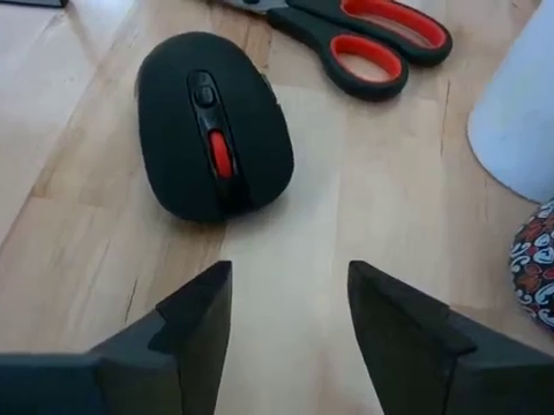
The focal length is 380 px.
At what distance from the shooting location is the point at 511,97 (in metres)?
0.16

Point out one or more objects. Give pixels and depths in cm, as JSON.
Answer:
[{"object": "black mouse", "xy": [215, 125], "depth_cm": 14.5}]

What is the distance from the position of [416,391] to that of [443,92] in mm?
176

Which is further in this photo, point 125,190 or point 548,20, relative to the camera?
point 125,190

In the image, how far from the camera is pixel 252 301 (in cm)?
14.5

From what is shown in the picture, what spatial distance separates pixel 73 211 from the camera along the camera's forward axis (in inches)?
6.34

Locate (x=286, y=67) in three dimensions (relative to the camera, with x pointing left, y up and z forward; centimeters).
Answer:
(-0.5, 7.8, 21.0)

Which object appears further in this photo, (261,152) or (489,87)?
(489,87)

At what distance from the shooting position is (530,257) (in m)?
0.13

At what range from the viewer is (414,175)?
0.582 feet

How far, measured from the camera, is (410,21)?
0.728ft

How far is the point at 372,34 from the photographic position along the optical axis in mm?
212

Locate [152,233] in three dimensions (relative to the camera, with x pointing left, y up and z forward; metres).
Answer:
(0.053, -0.011, 0.158)

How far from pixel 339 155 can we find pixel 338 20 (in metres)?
0.09

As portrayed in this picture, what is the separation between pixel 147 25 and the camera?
0.737 ft

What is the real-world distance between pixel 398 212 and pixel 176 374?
5.24 inches

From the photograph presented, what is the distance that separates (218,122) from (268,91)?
3.0cm

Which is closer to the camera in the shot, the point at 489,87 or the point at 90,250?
the point at 90,250
